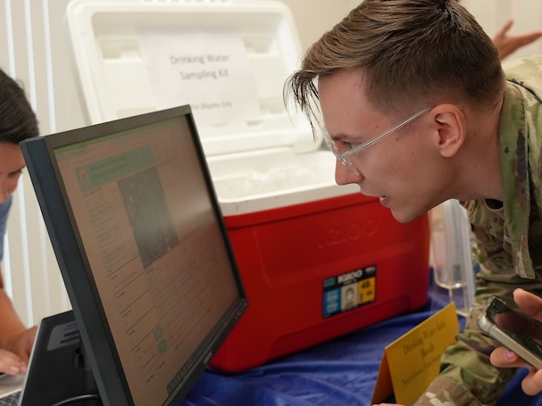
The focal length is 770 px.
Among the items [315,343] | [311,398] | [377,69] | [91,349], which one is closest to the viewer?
[91,349]

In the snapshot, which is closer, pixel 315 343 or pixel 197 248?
pixel 197 248

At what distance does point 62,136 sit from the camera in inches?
27.8

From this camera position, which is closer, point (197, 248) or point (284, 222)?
point (197, 248)

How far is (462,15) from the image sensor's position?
0.95 metres

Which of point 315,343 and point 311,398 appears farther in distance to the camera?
point 315,343

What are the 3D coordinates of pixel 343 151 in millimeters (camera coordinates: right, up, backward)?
(89, 64, -954)

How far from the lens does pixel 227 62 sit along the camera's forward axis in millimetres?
1649

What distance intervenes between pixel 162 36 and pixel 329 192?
0.53 m

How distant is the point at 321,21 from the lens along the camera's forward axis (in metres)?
3.02

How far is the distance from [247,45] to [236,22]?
7 cm

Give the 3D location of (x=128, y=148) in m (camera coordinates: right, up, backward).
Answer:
(-0.16, 0.06, -0.86)

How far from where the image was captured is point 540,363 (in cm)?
76

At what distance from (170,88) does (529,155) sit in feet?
2.68

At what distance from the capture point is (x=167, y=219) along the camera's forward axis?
93 centimetres

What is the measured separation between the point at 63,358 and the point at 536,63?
748 mm

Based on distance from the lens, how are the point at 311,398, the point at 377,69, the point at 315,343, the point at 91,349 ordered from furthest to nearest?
the point at 315,343, the point at 311,398, the point at 377,69, the point at 91,349

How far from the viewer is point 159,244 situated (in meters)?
0.88

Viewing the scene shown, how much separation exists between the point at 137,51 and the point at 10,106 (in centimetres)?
40

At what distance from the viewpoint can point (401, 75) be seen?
0.90 metres

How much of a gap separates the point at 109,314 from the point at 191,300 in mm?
250

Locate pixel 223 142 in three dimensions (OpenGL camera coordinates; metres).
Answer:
(-0.10, 0.12, -1.58)

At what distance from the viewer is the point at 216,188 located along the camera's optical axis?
151cm
